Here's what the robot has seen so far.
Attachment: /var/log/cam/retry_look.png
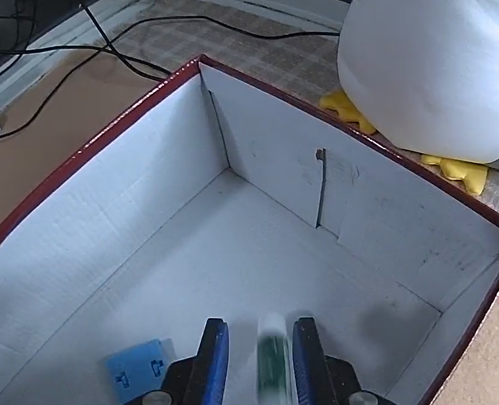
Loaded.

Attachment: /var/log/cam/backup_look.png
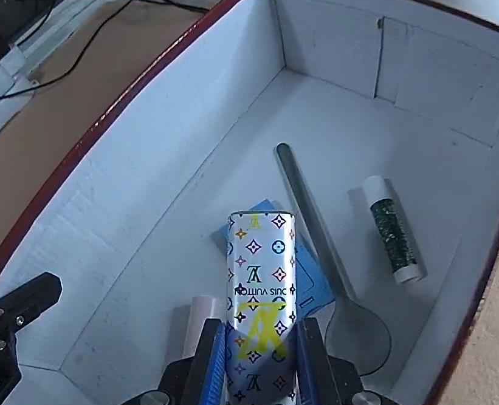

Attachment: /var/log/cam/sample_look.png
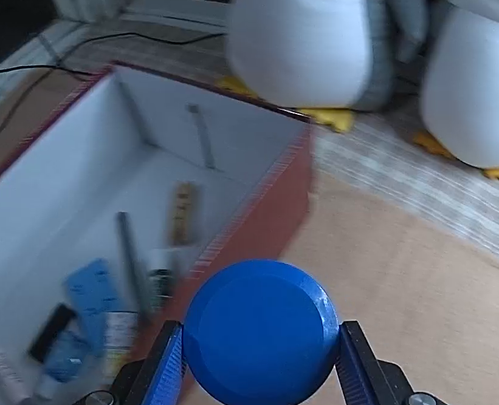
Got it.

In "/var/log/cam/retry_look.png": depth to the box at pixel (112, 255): 9.3 inches.
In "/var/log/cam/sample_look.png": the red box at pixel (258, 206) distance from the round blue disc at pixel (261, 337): 3.9 inches.
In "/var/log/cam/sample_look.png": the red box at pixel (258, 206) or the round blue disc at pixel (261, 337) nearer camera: The round blue disc.
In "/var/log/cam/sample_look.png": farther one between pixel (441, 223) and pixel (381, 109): Pixel (381, 109).
